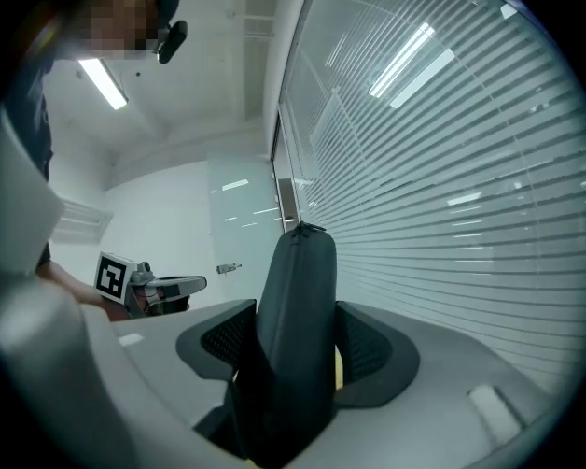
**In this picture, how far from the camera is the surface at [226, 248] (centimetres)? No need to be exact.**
I'd estimate 128 cm.

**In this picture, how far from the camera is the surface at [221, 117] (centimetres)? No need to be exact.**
I'd estimate 186 cm.

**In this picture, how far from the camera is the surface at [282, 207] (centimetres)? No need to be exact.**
I'd estimate 182 cm.

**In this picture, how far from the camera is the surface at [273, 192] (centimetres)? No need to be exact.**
I'd estimate 177 cm.

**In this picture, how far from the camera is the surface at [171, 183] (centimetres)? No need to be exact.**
I'd estimate 158 cm.

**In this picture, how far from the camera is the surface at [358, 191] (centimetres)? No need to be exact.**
I'd estimate 42 cm.

